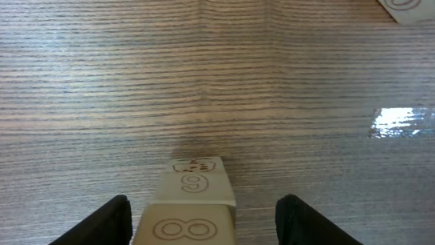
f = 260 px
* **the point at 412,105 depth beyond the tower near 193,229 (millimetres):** 77
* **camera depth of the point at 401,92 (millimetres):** 155
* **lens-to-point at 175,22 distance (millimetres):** 138
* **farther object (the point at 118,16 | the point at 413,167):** point at 413,167
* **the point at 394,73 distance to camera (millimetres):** 153
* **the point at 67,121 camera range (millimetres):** 142
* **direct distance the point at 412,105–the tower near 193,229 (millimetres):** 152
